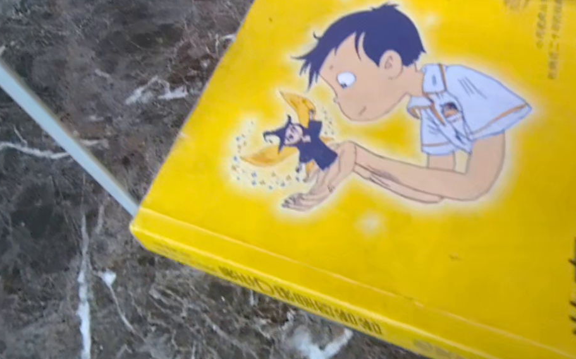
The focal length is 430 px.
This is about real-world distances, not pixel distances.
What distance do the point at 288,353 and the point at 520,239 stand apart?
0.110 meters

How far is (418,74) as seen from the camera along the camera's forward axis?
0.160 metres

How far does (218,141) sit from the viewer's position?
0.560ft

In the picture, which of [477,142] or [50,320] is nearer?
[477,142]

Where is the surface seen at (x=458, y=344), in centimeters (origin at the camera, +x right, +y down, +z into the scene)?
(4.7, 4.2, 10.7)

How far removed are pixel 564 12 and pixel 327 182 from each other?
10.3 cm

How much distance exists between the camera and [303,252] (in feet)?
0.447

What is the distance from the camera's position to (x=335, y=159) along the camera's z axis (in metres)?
0.151

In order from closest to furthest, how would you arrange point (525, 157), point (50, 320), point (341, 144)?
point (525, 157) < point (341, 144) < point (50, 320)

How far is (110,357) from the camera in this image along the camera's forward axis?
0.206 m

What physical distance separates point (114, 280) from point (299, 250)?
136 millimetres

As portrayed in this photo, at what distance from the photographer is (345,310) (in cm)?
12.3

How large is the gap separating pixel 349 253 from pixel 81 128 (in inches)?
9.47

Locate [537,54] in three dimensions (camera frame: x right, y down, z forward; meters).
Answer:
(0.088, -0.040, 0.148)

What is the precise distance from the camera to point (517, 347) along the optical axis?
10.1 cm

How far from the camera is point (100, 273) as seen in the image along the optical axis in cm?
23.6

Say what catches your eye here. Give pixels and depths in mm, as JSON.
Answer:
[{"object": "yellow cartoon book", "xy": [561, 199], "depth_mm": 119}]

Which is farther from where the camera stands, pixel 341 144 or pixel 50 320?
pixel 50 320
